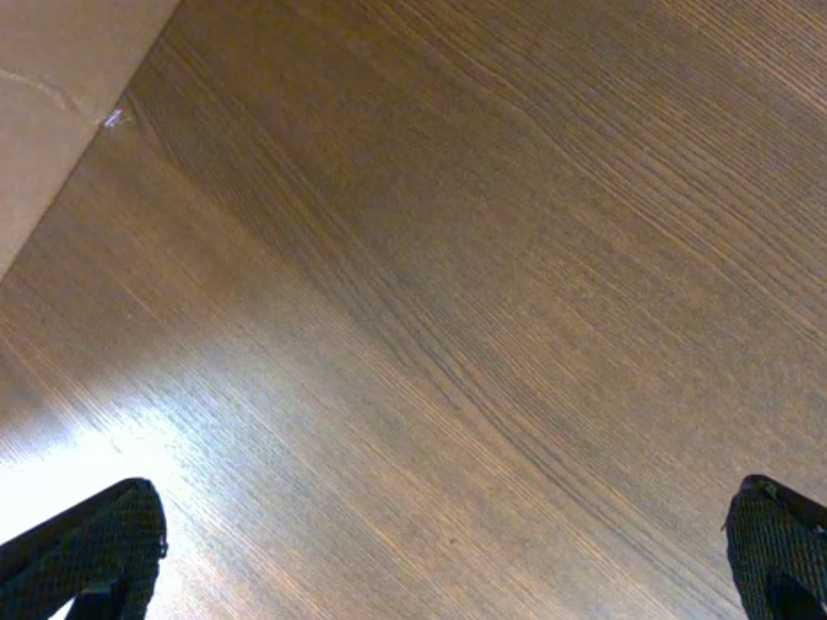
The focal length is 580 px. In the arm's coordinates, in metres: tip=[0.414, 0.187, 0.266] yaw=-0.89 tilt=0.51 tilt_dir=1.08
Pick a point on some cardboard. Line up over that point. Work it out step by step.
Cardboard: at (11, 54)
Where the gripper would land: (545, 362)
Offset right in the picture ≈ -0.331 m
Offset up in the picture ≈ 0.192 m
Picture right, in the arm's axes = (cos(yaw), sin(yaw)) = (cos(-0.89), sin(-0.89)) = (0.629, -0.777)
Picture up, in the arm's axes = (-sin(yaw), cos(yaw)) = (0.777, 0.629)
Move = offset right × picture right + offset up × picture up = -0.331 × (0.629, -0.777) + 0.192 × (0.777, 0.629) = (-0.059, 0.378) m
Target = tip + move = (0.414, 0.187) + (-0.059, 0.378) = (0.355, 0.565) m
Length of the move = √((-0.059)² + 0.378²) = 0.383 m
Lined up before moving (within 0.02 m)? 0.383 ≥ 0.02, so no
